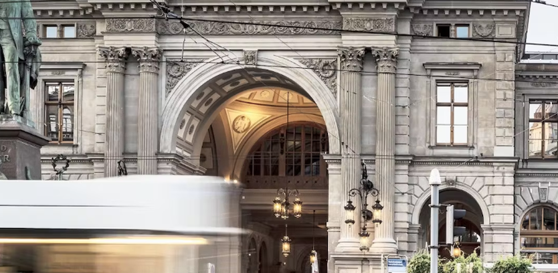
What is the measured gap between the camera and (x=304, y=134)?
70.5m

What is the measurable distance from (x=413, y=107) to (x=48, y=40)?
16188 mm

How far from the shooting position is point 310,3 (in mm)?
50482

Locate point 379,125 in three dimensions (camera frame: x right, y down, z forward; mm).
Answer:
(4137, -456, 50614)

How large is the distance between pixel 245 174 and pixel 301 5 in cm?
2150

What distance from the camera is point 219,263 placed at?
18.6 meters

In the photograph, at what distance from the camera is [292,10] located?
5073 centimetres

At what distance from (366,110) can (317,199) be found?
60.1ft

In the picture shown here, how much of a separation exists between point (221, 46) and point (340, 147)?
21.5 ft

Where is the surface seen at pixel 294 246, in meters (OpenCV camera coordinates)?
(0.97, 7.11, 78.61)

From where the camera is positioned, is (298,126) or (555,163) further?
(298,126)

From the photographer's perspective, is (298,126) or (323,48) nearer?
(323,48)

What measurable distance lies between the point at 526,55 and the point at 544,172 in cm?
809

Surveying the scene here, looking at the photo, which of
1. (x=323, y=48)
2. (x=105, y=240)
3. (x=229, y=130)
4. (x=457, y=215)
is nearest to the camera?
(x=105, y=240)

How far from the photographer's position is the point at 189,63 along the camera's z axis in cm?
5161

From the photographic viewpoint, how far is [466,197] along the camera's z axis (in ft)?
176

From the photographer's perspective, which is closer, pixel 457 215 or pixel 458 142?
pixel 457 215

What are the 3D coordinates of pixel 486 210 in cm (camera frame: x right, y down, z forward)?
(877, 313, 5178)

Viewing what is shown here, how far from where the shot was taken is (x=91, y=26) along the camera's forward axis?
174 ft

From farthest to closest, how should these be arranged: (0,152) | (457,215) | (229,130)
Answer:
1. (229,130)
2. (0,152)
3. (457,215)

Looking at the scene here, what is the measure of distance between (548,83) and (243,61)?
48.0 ft

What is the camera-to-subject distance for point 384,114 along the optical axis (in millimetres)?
50535

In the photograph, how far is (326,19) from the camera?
50975 mm
